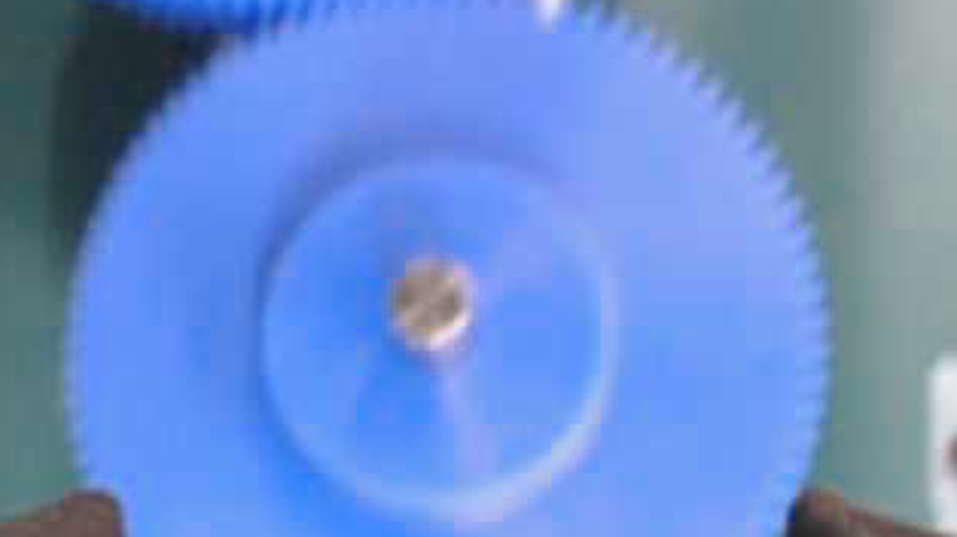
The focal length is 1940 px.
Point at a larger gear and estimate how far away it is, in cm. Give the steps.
Location: (446, 379)
Edge pixels: (72, 402), (824, 327)
Apparent size = sqrt((824 - 72)**2 + (402 - 327)**2) = 756 px
Actual size ~ 12.2 cm
Distance = focal length * actual size / apparent size = 1940 * 12.2 / 756 = 31.3 cm
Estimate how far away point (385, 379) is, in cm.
30.2
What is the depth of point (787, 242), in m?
0.314
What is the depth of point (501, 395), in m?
0.302
